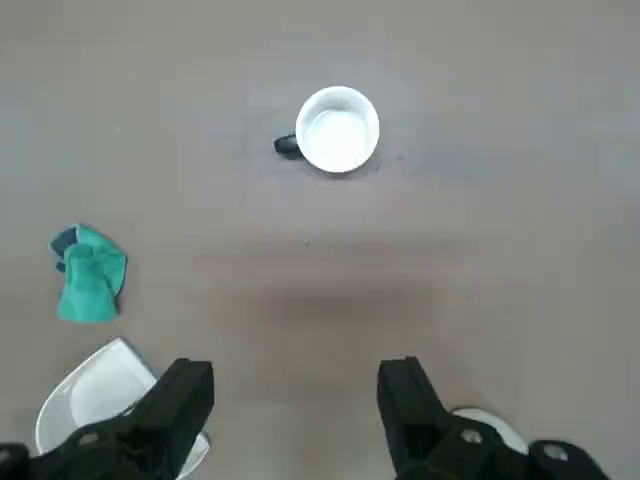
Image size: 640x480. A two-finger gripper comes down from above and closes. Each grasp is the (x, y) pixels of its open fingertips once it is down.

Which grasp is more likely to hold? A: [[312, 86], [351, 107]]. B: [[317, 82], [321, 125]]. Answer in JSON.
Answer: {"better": "B", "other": "slips"}

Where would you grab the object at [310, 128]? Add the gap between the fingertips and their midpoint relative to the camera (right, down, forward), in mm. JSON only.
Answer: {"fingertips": [[337, 126], [339, 71]], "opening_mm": 64, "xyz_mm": [19, -176, 469]}

